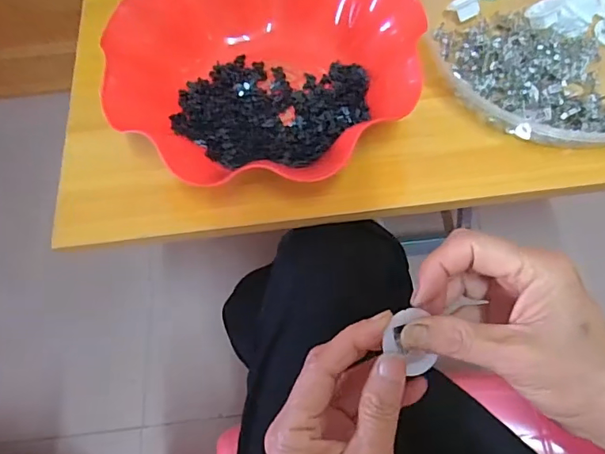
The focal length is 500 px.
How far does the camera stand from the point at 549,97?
0.38 meters

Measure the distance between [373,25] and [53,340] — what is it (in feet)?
2.47

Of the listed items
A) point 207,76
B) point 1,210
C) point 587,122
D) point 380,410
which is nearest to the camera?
point 380,410

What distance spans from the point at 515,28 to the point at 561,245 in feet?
1.93

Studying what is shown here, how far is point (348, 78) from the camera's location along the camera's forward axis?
0.41 m

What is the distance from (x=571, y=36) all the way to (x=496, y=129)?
117mm

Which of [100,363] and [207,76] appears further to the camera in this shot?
[100,363]

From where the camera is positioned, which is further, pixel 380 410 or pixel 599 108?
pixel 599 108

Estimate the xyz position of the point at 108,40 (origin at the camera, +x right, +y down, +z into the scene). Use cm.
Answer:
(-13.9, -13.5, 37.1)

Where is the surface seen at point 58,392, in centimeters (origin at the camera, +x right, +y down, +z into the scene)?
(-40.9, 27.8, 86.6)

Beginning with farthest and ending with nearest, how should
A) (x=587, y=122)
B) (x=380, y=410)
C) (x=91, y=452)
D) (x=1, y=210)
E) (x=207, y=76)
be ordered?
(x=1, y=210), (x=91, y=452), (x=207, y=76), (x=587, y=122), (x=380, y=410)

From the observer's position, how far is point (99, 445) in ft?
2.68

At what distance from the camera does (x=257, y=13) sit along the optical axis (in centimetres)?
43.3

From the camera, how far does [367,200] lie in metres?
0.40

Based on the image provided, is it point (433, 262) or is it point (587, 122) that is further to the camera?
point (587, 122)

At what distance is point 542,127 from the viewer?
37.1cm

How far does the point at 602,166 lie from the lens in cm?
37.3

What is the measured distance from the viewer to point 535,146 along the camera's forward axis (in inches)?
15.05

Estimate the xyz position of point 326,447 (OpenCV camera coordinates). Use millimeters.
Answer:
(12, 103, 235)

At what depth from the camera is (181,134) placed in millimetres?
381

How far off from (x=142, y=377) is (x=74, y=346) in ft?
0.42

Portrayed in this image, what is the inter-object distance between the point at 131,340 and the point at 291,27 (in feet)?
2.06
